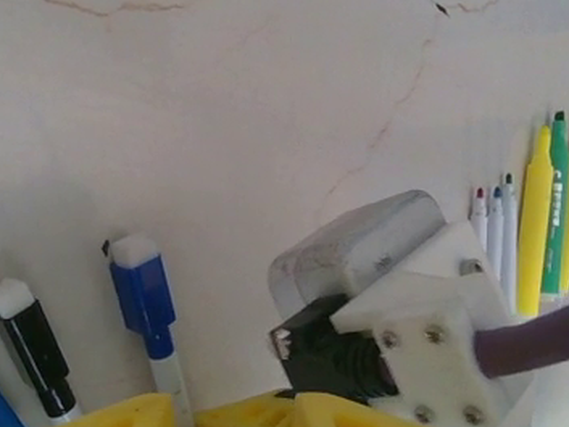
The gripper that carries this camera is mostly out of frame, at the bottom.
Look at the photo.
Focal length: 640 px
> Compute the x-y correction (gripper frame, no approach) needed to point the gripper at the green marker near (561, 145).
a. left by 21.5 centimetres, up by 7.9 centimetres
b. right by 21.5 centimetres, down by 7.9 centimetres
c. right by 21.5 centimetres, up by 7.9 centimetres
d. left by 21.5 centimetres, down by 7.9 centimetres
b.
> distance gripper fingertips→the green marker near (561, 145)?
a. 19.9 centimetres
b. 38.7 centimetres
b.
